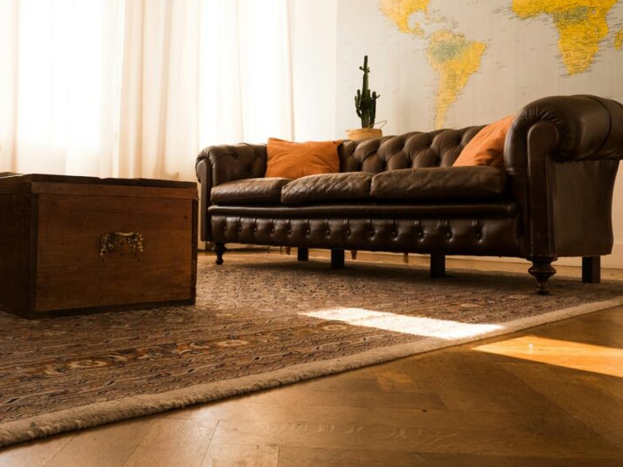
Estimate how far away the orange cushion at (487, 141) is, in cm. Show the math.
Edges: (453, 165), (514, 117)
True size ≈ 34.2 cm
Apparent size = √((514 − 453)² + (165 − 117)²) = 78 px
Focal length ≈ 610 px
Distance = focal length × true size ÷ apparent size = 610 × 34.2 ÷ 78 = 267.5 cm
